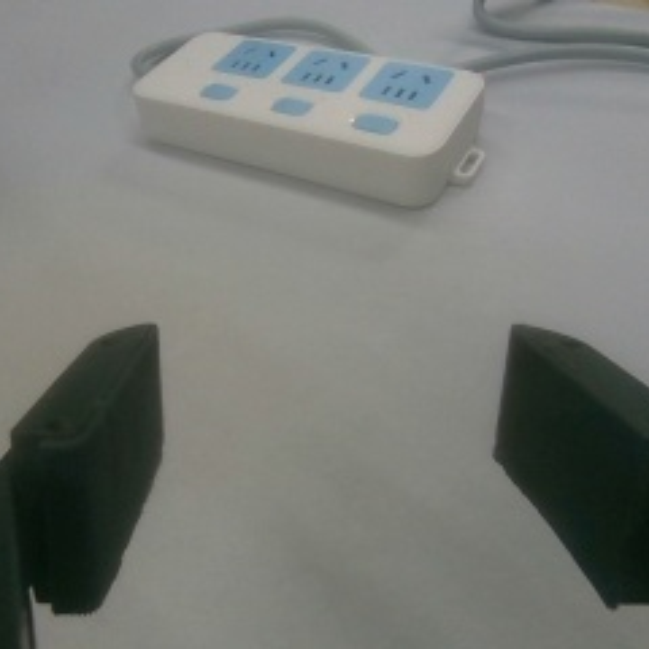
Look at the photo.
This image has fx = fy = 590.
how big is the power strip lengthwise
Measure in centimeters.
=> 17.2
How far away does the power strip sit from the point where this was shot in centimeters?
=> 25.8
